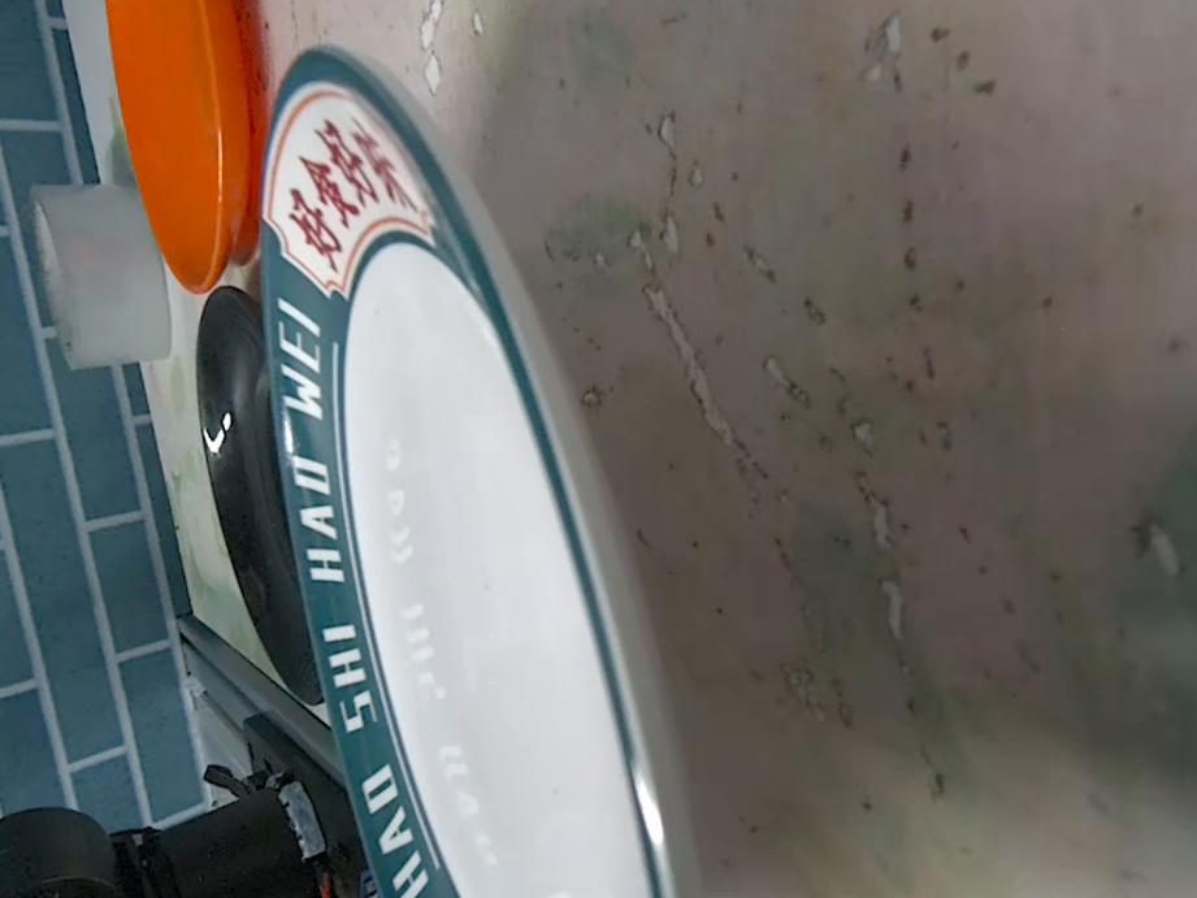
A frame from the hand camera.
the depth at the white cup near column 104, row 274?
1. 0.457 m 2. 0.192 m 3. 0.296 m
1

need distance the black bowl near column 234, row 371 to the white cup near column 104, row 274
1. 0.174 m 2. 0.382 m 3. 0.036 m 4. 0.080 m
1

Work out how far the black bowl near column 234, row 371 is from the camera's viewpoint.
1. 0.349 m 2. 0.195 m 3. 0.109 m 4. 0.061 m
1

